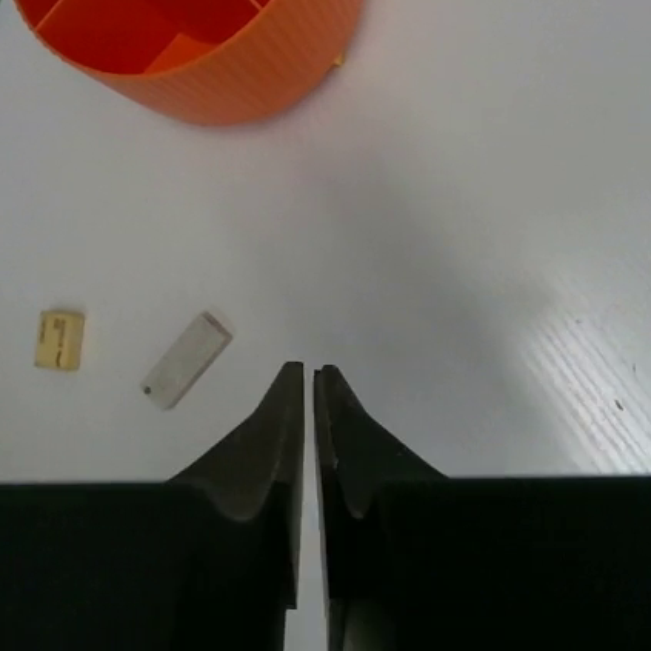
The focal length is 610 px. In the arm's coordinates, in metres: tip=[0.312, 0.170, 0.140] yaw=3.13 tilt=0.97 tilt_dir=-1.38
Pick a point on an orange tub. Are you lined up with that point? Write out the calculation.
Orange tub: pixel (213, 17)
Where the gripper would land if lowered vertically: (400, 358)
Gap right in the image ≈ -0.073 m
Gap up in the image ≈ 0.154 m
Image right, in the arm's axes = (cos(yaw), sin(yaw)) = (cos(3.13), sin(3.13)) = (-1.000, 0.012)
Image up, in the arm's axes = (-sin(yaw), cos(yaw)) = (-0.012, -1.000)
Move = gap right · image right + gap up · image up = -0.073 · (-1.000, 0.012) + 0.154 · (-0.012, -1.000) = (0.071, -0.155) m
Target = tip + move = (0.312, 0.170) + (0.071, -0.155) = (0.383, 0.015) m
Length of the move = √(0.071² + (-0.155)²) = 0.170 m
Lined up (within 0.02 m)? 0.170 ≥ 0.02, so no
